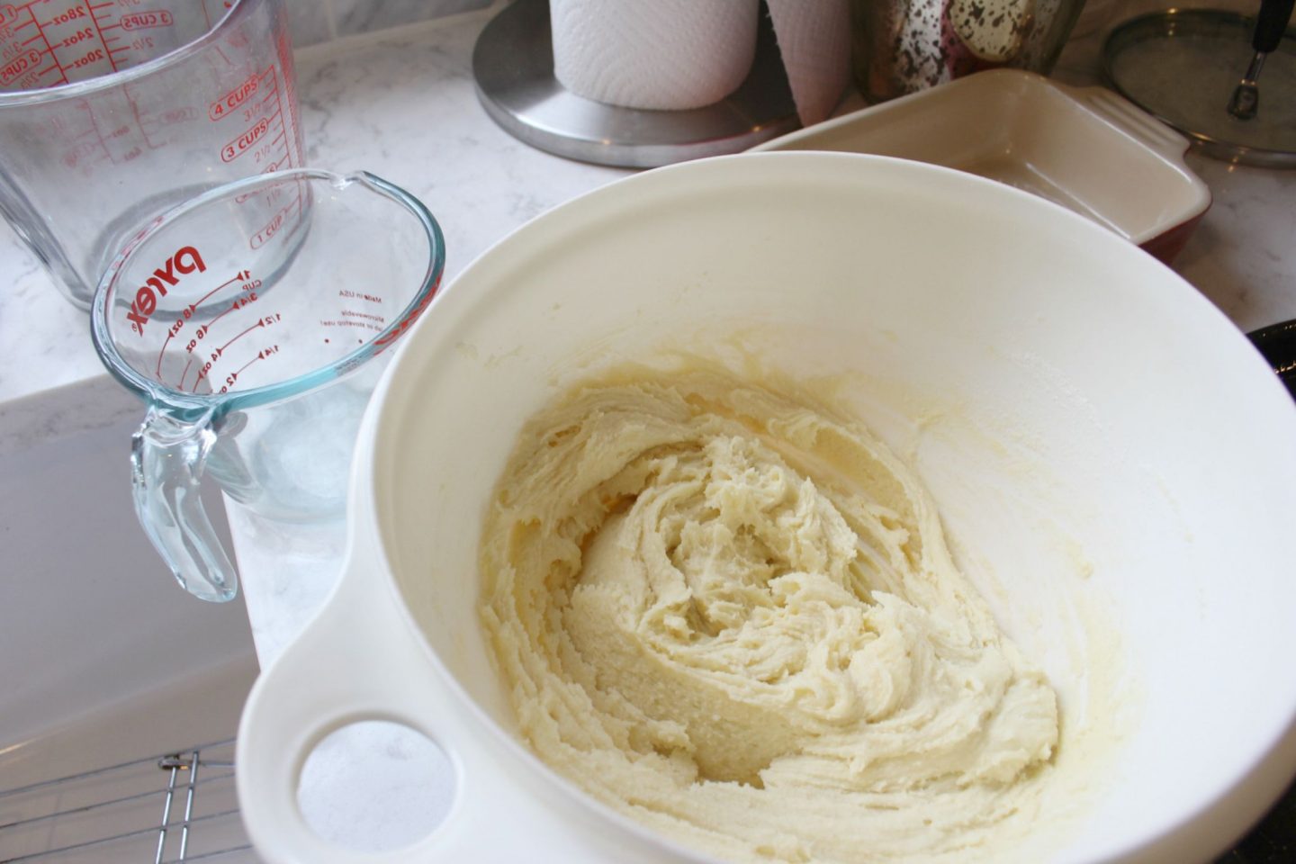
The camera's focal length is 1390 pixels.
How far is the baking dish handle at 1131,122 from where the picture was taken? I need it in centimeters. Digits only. 64
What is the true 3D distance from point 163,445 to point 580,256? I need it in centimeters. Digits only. 16
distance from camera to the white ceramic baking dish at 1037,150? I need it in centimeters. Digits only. 65
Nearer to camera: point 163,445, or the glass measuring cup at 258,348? point 163,445
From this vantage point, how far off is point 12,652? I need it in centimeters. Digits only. 69
